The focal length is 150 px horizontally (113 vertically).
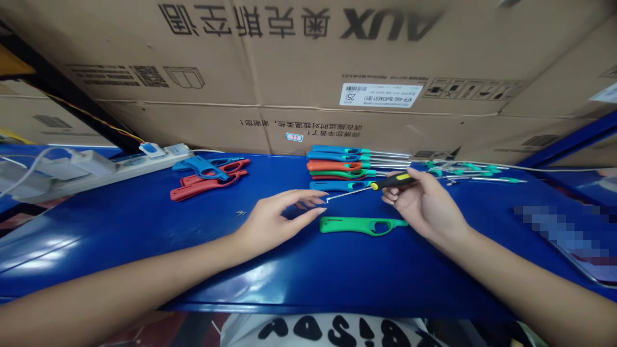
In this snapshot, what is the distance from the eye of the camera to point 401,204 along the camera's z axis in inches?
10.17

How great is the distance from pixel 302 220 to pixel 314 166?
161 mm

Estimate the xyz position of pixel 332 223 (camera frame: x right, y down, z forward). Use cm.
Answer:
(3.2, 11.5, 26.7)

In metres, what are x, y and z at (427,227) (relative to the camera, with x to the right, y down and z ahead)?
(0.155, 0.097, 0.210)

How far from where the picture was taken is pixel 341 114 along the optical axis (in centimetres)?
33.3

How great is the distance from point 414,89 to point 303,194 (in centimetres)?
32.1

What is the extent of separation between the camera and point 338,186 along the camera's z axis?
339 mm

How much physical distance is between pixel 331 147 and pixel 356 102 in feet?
0.471

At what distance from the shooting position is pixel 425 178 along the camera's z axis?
0.207 meters

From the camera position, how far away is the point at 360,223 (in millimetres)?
269

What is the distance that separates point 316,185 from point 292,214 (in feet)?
0.329

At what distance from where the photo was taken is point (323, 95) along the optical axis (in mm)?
305

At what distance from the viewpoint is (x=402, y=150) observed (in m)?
0.426

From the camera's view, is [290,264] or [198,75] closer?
[290,264]

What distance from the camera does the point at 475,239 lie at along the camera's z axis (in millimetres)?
184

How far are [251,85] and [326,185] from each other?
298 millimetres

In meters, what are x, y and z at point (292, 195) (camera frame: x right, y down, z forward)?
(-0.029, 0.039, 0.211)

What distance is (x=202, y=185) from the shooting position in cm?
32.9

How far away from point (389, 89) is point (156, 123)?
549mm
